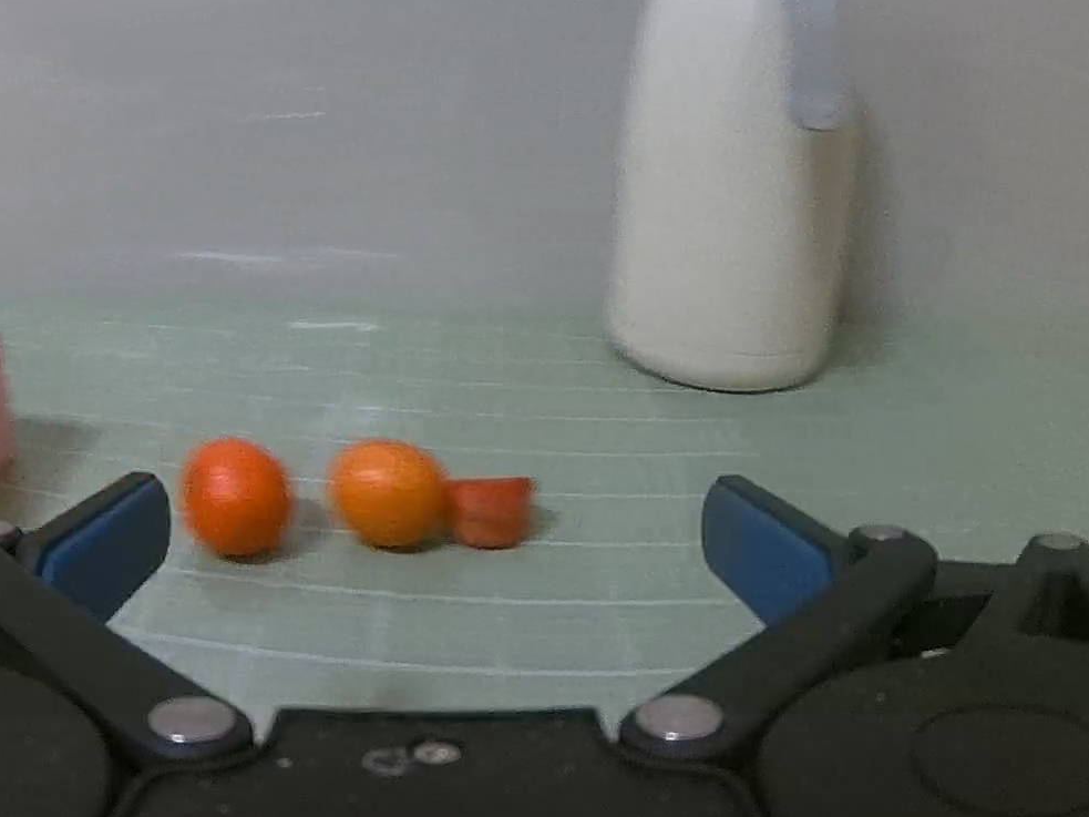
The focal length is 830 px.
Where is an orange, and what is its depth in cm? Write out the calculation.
Location: (388, 487)
Edge pixels: (330, 494), (444, 494)
Span in the image = 444 - 330 = 114 px
True span ≈ 3.8 cm
Distance = focal length * true span / span in the image = 830 * 3.8 / 114 = 27.7 cm
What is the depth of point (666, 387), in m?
0.411
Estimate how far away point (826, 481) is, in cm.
31.7
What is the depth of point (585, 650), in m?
0.226
